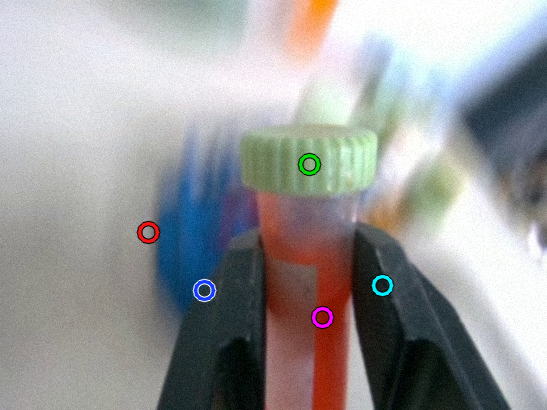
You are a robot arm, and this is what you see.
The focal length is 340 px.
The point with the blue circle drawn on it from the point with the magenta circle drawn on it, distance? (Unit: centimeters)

3.3

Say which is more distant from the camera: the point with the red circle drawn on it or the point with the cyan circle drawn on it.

point with the red circle drawn on it

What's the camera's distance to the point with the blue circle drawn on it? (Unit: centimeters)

6.9

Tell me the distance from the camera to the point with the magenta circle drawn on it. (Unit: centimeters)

8.5

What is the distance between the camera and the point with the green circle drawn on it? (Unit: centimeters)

7.1

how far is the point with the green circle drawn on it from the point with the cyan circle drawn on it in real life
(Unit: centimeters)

2.9

